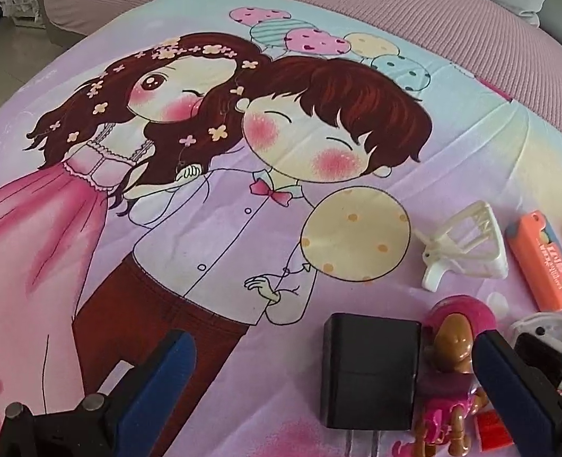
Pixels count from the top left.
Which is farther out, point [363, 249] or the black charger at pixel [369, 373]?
Point [363, 249]
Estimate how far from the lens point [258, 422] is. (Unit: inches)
5.2 inches
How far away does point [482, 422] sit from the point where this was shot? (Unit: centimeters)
11.8 centimeters
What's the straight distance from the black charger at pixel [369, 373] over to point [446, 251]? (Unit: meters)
0.072 meters
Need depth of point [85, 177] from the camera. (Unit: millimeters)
195 millimeters
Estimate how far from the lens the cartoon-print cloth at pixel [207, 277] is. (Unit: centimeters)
16.8 centimeters
